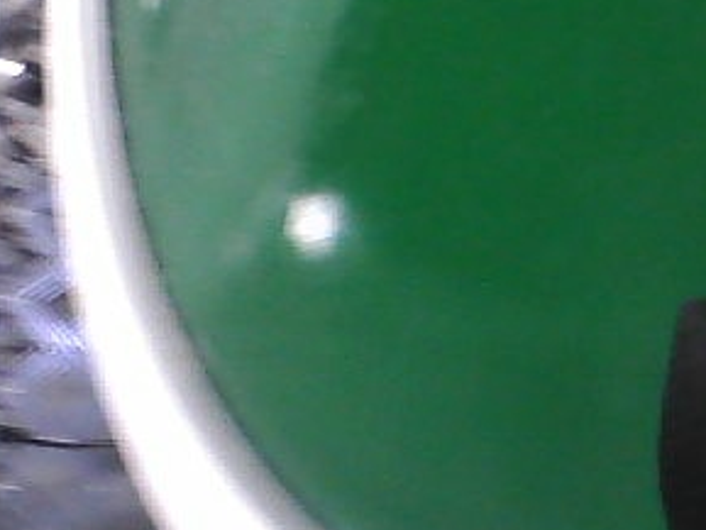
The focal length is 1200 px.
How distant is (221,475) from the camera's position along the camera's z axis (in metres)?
0.65

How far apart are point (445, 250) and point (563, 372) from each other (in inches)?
4.31

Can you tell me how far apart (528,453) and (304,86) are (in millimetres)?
321

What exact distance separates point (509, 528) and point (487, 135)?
189mm

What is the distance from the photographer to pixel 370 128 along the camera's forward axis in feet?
2.33

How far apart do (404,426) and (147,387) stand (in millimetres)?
182

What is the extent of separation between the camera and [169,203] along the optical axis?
951mm

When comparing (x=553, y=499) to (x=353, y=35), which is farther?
(x=353, y=35)

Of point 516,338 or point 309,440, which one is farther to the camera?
point 309,440

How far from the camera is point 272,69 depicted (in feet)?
2.72

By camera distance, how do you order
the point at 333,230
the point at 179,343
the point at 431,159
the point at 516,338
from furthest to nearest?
the point at 179,343, the point at 333,230, the point at 431,159, the point at 516,338

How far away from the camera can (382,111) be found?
70.4 centimetres

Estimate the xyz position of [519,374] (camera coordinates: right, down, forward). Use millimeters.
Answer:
(76, 50, 572)

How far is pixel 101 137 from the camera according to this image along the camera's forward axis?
1078 millimetres

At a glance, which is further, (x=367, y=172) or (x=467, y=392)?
(x=367, y=172)

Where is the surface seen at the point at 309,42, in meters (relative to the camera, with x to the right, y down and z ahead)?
(-0.029, -0.147, 0.793)

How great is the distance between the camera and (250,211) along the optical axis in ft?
2.72

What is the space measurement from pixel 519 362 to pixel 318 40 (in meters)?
0.30

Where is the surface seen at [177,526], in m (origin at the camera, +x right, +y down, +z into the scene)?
(-0.090, 0.132, 0.638)

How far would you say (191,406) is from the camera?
0.74 m

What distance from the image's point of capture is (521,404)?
0.57 metres

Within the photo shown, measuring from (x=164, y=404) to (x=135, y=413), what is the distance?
2.3 cm

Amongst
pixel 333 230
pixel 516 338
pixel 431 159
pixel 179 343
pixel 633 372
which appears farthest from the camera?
pixel 179 343
